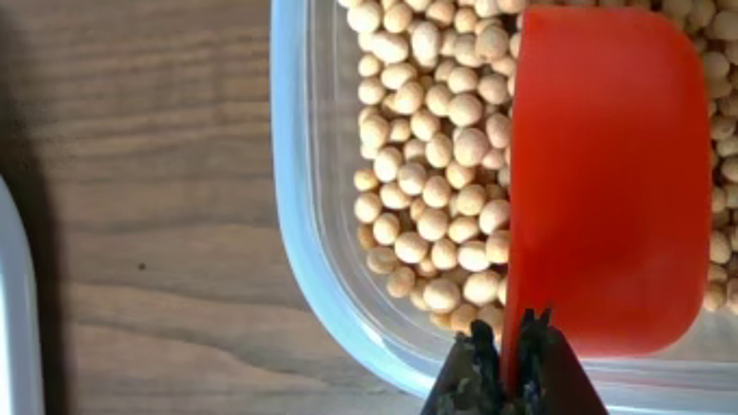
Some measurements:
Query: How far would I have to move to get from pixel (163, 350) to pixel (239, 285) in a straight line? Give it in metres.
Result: About 0.037 metres apart.
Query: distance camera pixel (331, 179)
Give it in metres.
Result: The depth is 0.144 metres.
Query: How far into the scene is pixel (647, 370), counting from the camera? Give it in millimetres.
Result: Estimated at 123 millimetres.
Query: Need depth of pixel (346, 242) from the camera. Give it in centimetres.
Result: Somewhere near 14.4 centimetres.
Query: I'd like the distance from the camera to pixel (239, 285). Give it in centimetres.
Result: 23.7 centimetres, roughly.
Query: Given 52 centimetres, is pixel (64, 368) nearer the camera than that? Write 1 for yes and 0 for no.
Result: 1
